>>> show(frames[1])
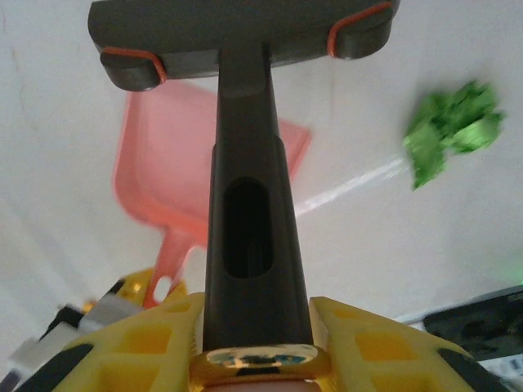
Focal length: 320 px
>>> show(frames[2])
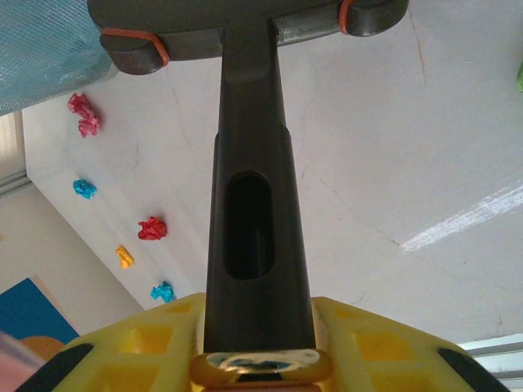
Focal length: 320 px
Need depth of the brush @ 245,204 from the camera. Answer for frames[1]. approx. 7.9 centimetres
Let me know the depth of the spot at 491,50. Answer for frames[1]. approx. 19.7 centimetres
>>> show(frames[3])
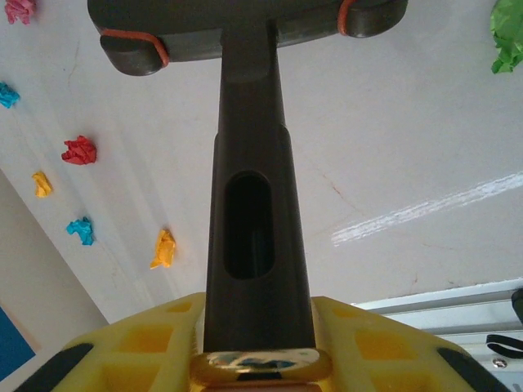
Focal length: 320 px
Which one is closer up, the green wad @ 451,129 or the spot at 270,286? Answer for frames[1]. the spot at 270,286
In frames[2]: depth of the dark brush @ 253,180 approx. 8.5 centimetres
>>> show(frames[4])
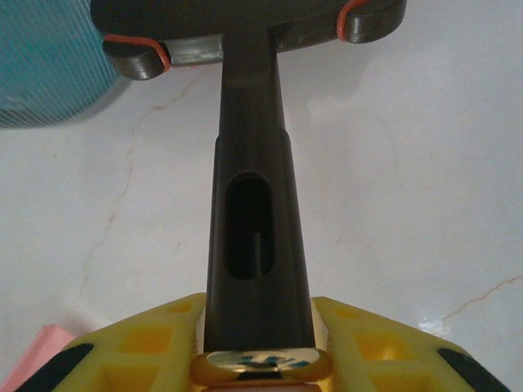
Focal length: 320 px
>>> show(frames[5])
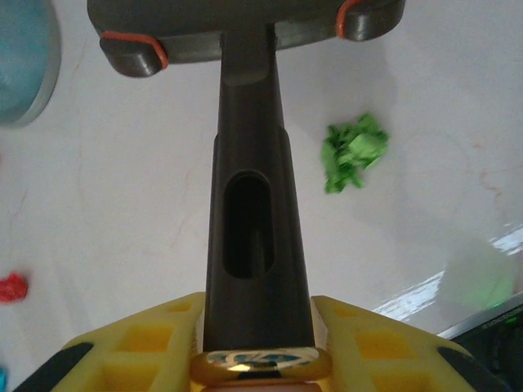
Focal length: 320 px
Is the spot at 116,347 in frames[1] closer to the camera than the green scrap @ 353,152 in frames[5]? yes
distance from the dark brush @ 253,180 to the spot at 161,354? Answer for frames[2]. approx. 4.6 centimetres
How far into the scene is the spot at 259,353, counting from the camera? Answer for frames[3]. approx. 6.1 centimetres
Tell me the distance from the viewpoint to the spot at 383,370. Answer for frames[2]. approx. 6.1 centimetres
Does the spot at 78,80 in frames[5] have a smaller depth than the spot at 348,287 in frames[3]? no
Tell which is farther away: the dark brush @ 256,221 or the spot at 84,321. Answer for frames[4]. the spot at 84,321
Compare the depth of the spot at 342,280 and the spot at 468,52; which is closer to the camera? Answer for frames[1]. the spot at 468,52
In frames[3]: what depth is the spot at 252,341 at approx. 6.3 centimetres
